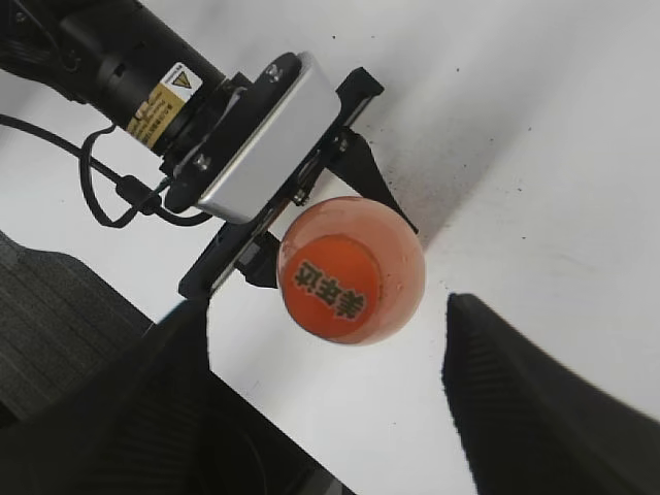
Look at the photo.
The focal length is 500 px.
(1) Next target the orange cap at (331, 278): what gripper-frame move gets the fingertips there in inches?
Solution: 0.1 inches to the right; 0.0 inches up; 1.0 inches forward
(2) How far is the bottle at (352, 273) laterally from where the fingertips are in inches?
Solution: 0.3 inches to the right
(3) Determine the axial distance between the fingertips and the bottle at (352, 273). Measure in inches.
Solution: 1.0 inches
